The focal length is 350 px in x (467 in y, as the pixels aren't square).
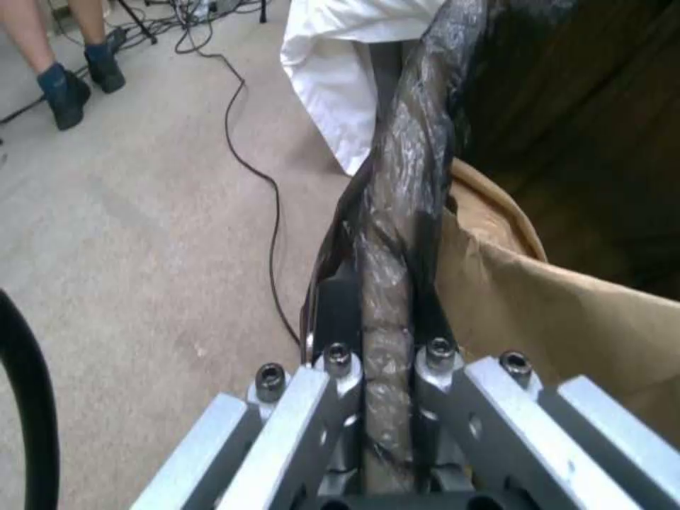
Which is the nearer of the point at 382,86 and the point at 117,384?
the point at 117,384

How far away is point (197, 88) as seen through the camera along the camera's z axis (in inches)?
50.76

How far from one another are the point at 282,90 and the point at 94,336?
78.6 cm

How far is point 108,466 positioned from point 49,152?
1013 millimetres

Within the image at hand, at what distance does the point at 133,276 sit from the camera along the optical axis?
80.2cm

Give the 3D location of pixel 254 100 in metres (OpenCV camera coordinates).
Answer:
(-0.289, -0.398, 1.175)

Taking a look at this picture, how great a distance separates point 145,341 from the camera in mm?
699

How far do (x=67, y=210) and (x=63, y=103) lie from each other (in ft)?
1.469

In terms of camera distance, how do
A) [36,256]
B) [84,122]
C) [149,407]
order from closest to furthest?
[149,407] < [36,256] < [84,122]

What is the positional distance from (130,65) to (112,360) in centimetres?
121.4

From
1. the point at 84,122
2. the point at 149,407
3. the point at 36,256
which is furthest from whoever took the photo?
the point at 84,122

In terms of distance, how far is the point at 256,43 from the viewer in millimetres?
1439

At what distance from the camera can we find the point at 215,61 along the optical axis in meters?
1.396

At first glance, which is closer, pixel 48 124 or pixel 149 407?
pixel 149 407

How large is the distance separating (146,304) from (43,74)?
0.912 meters

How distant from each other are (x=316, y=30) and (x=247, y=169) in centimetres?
35.7

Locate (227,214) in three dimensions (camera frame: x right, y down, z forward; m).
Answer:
(-0.285, -0.080, 0.875)

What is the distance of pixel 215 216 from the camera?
2.881 feet

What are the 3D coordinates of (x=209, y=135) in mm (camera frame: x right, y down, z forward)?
(-413, -287, 1094)

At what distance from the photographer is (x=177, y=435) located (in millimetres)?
582

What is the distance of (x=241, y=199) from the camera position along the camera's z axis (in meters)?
0.899

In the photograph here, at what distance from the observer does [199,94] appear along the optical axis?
4.131 ft

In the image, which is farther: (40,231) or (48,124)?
(48,124)
